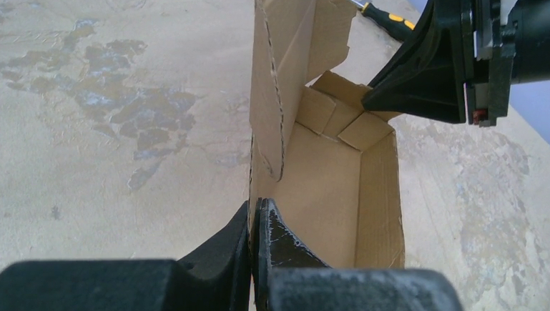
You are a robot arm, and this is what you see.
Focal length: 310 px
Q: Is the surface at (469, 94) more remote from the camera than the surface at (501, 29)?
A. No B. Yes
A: B
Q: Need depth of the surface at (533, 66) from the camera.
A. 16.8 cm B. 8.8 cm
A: A
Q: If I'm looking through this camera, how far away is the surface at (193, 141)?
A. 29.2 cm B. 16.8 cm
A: A
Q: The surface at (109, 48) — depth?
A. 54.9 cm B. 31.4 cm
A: B
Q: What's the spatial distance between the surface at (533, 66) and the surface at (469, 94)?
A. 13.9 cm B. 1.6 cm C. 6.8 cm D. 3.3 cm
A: D
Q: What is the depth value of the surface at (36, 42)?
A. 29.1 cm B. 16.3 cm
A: A
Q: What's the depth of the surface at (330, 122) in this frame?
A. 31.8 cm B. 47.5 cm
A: A
